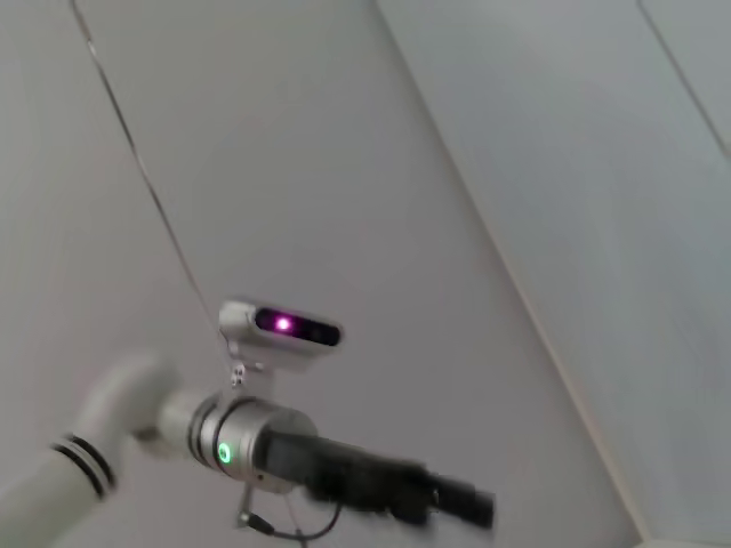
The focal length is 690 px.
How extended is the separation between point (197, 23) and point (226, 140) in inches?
5.94

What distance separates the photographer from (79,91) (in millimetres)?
804

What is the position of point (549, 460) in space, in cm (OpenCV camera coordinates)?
(22.1, 23.2, 87.0)

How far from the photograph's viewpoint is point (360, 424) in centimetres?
82.4

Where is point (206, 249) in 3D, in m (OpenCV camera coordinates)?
(-0.197, -0.031, 0.817)

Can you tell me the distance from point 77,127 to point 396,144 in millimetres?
381

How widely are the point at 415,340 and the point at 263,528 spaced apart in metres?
0.278

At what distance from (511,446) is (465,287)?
0.677 ft

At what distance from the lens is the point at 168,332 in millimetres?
793

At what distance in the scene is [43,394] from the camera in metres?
0.755

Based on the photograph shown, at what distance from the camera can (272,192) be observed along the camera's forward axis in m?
0.844

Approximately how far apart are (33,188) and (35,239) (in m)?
0.057

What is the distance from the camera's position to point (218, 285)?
0.814 metres

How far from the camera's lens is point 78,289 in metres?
0.780

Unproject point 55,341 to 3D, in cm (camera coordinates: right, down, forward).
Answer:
(-34.9, 7.3, 76.7)

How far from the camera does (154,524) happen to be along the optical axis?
0.752 meters

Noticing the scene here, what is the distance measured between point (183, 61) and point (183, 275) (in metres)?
0.261

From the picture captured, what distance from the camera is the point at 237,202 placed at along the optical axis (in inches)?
32.79
